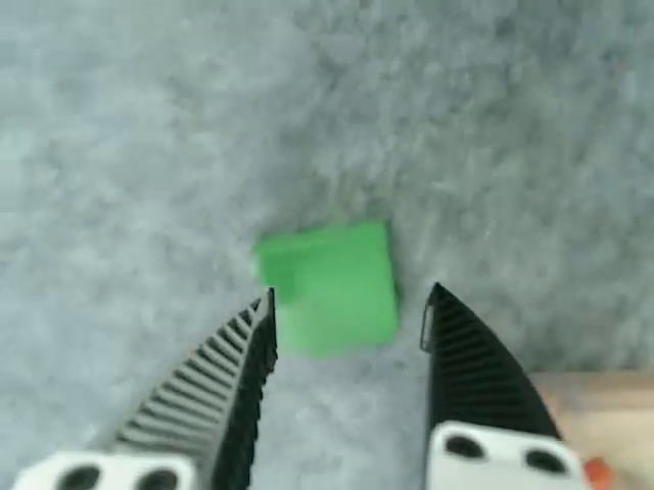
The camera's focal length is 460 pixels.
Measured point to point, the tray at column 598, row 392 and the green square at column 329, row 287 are 93 mm apart.
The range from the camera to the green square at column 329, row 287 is 127 mm.
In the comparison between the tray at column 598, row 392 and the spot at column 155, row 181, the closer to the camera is the spot at column 155, row 181.
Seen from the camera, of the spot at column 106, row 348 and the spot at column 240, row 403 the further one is the spot at column 106, row 348.
